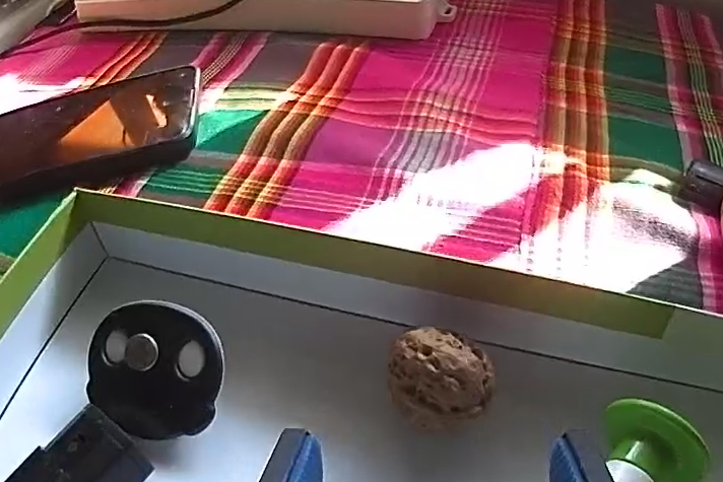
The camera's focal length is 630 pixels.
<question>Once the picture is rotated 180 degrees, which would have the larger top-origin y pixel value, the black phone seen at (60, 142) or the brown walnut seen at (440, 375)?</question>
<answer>The black phone.</answer>
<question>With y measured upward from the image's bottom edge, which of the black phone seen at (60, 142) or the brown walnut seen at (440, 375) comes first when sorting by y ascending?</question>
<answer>The brown walnut.</answer>
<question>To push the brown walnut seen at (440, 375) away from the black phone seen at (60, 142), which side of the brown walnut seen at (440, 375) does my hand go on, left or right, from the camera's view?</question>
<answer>Left.</answer>
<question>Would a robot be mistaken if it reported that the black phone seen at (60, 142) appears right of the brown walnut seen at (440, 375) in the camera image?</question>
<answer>Yes.</answer>
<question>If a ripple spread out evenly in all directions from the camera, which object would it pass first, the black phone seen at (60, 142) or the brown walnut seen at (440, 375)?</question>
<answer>The brown walnut.</answer>
